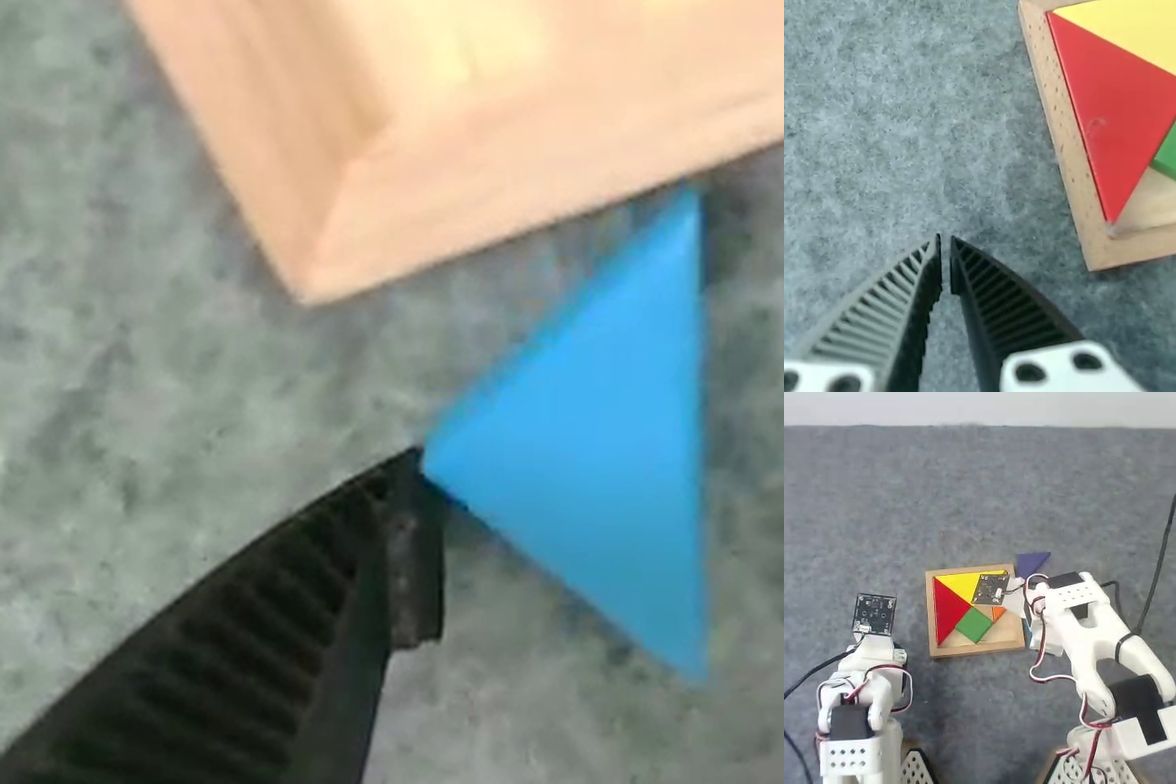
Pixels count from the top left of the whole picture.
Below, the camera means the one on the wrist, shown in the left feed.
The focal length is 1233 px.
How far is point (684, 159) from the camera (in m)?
0.098
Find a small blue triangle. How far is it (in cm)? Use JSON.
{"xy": [595, 436], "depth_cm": 11.5}
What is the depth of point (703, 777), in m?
0.147
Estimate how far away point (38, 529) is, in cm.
13.1
